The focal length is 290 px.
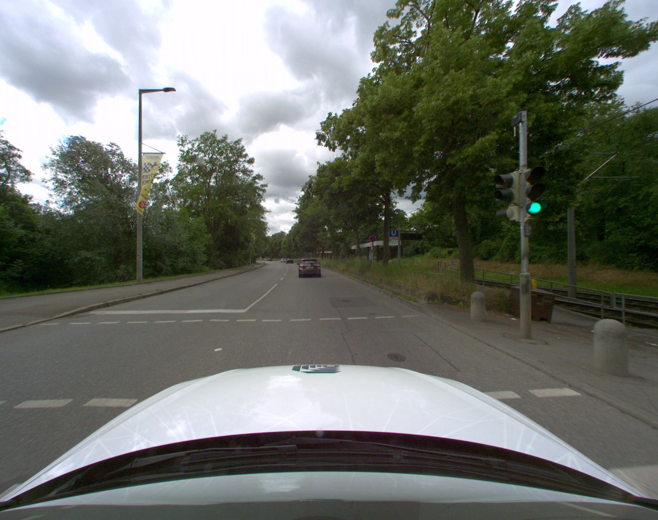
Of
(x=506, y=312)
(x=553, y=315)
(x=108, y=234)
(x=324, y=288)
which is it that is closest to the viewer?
(x=506, y=312)

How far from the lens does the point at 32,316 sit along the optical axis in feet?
24.7

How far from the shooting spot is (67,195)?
18.6 metres

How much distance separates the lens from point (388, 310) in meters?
8.43

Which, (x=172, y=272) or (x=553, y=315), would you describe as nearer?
(x=553, y=315)

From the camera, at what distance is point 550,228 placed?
35024 mm

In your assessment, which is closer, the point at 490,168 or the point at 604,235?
the point at 490,168

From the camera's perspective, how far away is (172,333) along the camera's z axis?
19.6ft

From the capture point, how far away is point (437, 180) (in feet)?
32.8

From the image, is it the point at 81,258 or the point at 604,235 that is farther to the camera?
the point at 604,235

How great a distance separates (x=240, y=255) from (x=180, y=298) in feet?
114

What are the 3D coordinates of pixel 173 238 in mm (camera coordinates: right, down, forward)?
(-12208, -1683, 21851)

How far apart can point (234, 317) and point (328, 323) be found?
2720 millimetres

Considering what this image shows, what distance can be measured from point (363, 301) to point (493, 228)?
102 ft

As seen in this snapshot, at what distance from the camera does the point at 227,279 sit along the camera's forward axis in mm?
21955

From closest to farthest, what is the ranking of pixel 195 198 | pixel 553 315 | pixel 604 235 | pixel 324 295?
pixel 553 315, pixel 324 295, pixel 604 235, pixel 195 198

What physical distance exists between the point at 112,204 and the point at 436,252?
42.0 metres

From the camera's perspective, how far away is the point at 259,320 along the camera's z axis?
285 inches

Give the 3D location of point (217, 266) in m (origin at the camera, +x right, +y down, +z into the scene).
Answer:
(-13.42, 0.73, 33.67)

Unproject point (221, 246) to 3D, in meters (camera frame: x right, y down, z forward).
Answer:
(-14.42, -1.78, 37.55)

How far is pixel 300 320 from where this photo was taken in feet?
23.7

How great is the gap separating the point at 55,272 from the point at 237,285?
16.6 meters

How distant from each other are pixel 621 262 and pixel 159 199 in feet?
109
